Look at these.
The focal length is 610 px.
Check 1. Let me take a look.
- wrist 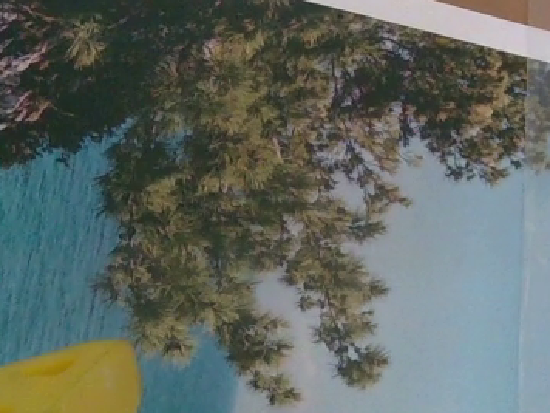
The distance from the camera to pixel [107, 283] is 203 mm.
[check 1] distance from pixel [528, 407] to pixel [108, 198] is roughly 160 mm
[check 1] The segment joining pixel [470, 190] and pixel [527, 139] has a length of 35 mm.
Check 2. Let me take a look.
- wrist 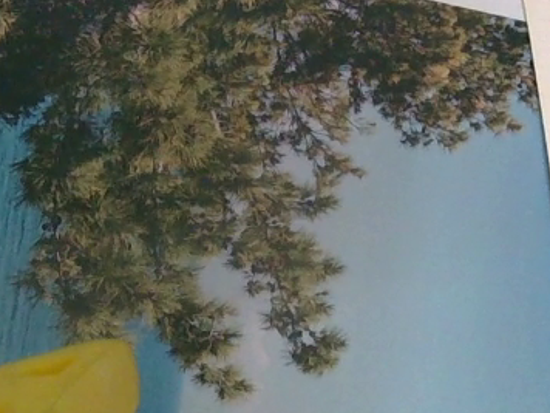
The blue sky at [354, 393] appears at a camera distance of 191 mm.
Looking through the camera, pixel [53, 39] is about 201 mm away.
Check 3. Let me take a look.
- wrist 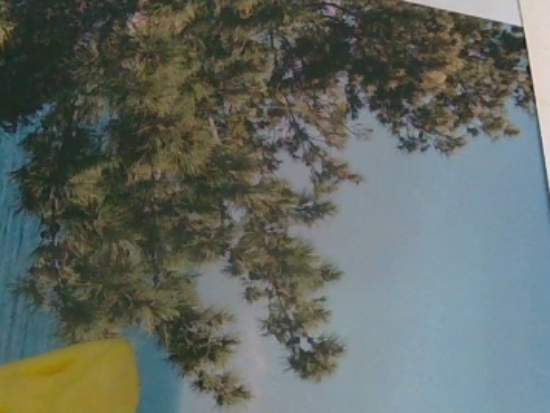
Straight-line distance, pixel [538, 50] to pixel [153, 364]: 183 mm.
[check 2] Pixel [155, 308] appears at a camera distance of 189 mm.
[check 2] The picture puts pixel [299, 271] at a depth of 197 mm.
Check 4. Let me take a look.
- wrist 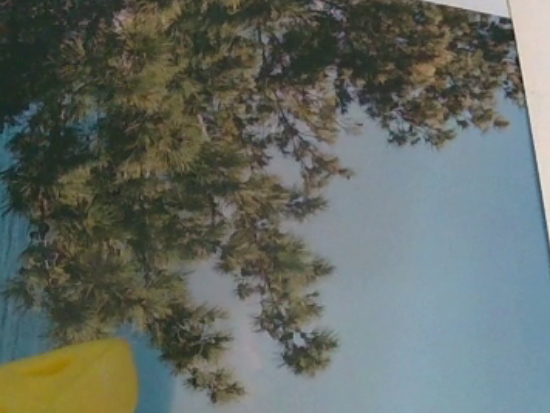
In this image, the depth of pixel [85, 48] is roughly 203 mm.
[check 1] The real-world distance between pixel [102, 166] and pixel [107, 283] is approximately 39 mm.
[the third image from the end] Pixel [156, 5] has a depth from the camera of 209 mm.
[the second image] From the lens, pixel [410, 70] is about 218 mm away.
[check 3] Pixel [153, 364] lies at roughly 187 mm from the camera.
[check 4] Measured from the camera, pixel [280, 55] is 213 mm away.
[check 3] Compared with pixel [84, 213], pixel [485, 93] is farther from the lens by 29 mm.
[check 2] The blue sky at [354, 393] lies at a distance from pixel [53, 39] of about 148 mm.
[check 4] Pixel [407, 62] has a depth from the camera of 220 mm.
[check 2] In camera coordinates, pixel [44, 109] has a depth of 196 mm.
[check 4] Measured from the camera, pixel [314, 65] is 214 mm away.
